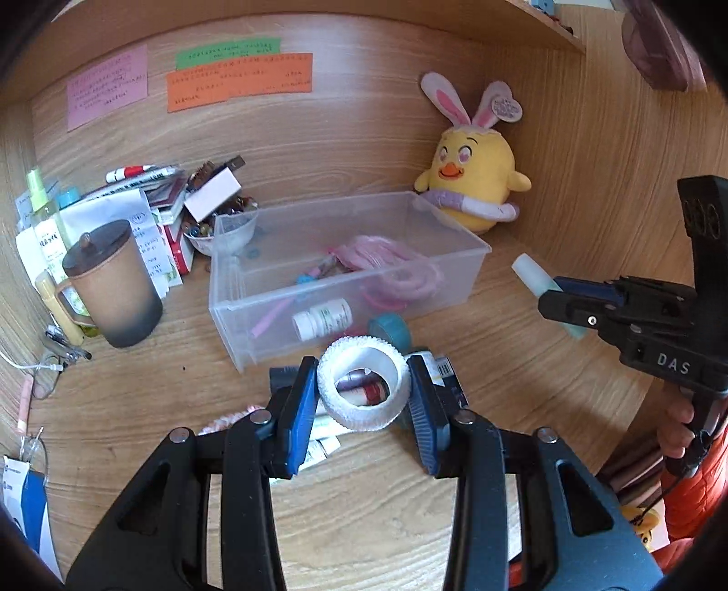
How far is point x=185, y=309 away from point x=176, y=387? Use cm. 10.8 cm
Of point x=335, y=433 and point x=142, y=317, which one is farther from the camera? point x=142, y=317
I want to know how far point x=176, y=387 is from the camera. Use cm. 20.0 cm
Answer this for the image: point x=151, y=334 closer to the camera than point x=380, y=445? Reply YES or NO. NO
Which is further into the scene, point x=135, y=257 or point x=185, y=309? point x=185, y=309
